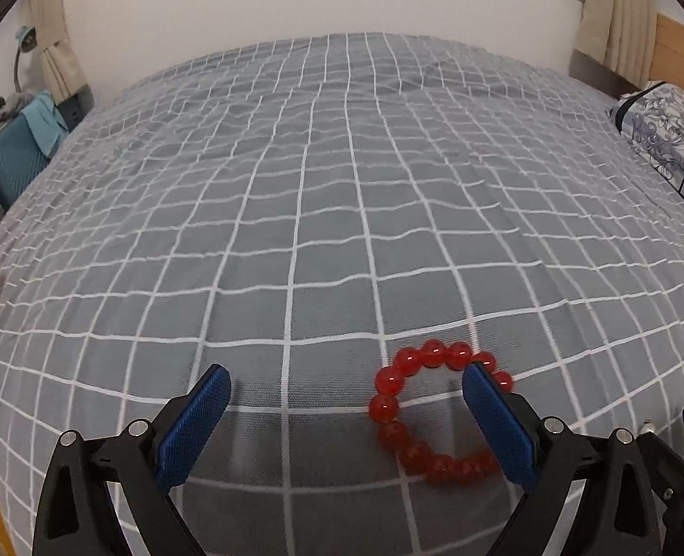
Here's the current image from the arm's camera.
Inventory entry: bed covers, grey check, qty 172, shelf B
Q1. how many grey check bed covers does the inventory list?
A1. The inventory lists 172 grey check bed covers.

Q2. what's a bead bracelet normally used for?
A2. Wearing on the wrist as jewellery.

Q3. Who is nearer to the camera, the gray checked bed cover at 325,213 or the spot at pixel 141,130?
A3. The gray checked bed cover at 325,213.

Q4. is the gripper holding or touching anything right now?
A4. It doesn't look like it's gripping anything; the jaws are open, with the right one overlapping part of the red bead loop in view.

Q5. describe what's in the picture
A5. An open two-finger gripper with blue pads is over a bed with a grey and white checked cover, with a loop of red beads lying on it and a patterned item at the right edge.

